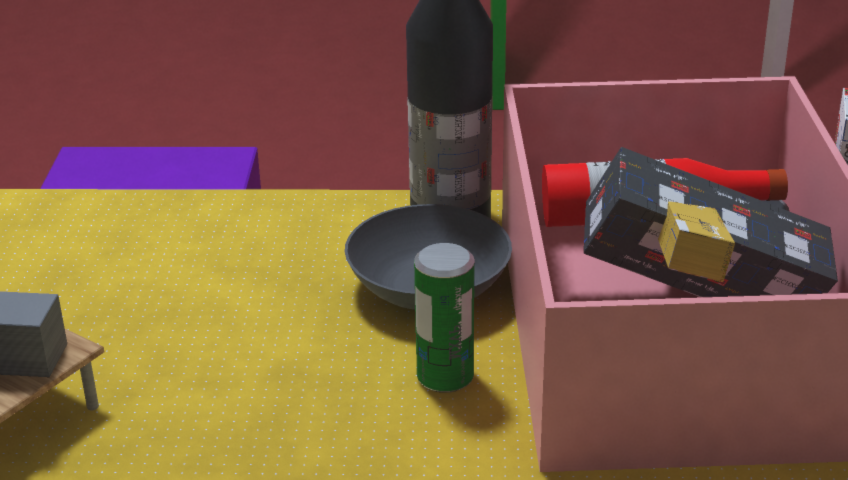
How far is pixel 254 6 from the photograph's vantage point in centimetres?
426.0

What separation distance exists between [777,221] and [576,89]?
0.279 metres

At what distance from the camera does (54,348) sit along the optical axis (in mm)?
1217

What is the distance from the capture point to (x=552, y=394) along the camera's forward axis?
3.756 ft

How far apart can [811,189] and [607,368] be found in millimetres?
367

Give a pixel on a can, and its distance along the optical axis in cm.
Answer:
(444,317), 123.2 cm

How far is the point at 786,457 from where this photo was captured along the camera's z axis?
1.190 m

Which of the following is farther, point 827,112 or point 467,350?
point 827,112

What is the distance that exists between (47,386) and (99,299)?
0.226 meters

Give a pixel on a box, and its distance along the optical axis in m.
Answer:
(754,225), 1.235 m

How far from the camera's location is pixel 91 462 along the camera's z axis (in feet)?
3.965

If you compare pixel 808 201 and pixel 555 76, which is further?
pixel 555 76

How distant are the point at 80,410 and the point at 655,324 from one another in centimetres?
52.7

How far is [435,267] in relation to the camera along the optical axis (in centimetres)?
121.5

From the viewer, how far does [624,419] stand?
116.1 cm

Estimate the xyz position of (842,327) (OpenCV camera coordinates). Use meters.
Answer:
(0.334, 0.070, 1.118)

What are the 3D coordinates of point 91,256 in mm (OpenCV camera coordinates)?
(-353, 18, 1488)

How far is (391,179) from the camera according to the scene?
334.8 centimetres

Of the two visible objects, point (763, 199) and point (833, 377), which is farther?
point (763, 199)
